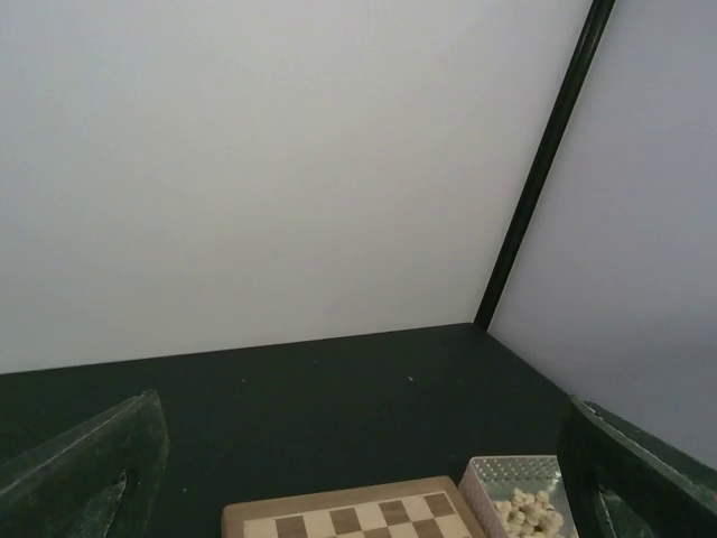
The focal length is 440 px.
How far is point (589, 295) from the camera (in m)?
0.881
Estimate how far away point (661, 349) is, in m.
0.770
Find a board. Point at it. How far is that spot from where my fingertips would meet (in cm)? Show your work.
Where the fingertips would meet: pixel (363, 424), depth: about 9.6 cm
Board: pixel (417, 509), depth: about 51.7 cm
Forward = object depth - fingertip depth = 51.7 - 9.6 = 42.1 cm
Right of the fingertips: about 6.7 cm
Down from the fingertips: about 24.8 cm
Straight-line distance = sqrt(forward^2 + right^2 + down^2) = sqrt(42.1^2 + 6.7^2 + 24.8^2) = 49.3 cm
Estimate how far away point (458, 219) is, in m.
0.929
